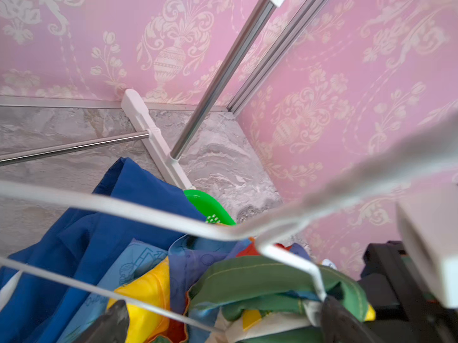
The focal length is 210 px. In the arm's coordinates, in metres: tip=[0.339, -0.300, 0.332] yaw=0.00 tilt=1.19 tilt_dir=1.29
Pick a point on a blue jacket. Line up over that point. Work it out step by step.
Blue jacket: pixel (71, 237)
Going straight down, the gripper lands at: (147, 328)
Offset right in the picture ≈ -0.075 m
Offset up in the picture ≈ 0.073 m
Picture right, in the arm's axes = (cos(yaw), sin(yaw)) = (cos(0.00), sin(0.00)) = (1.000, 0.000)
Picture up, in the arm's axes = (-sin(yaw), cos(yaw)) = (0.000, 1.000)
Move = offset right × picture right + offset up × picture up = -0.075 × (1.000, 0.000) + 0.073 × (0.000, 1.000) = (-0.075, 0.073) m
Goal = tip + move = (0.339, -0.300) + (-0.075, 0.073) = (0.264, -0.227) m
Distance to move = √((-0.075)² + 0.073²) = 0.105 m
Lined up before moving (within 0.02 m)? 0.105 ≥ 0.02, so no
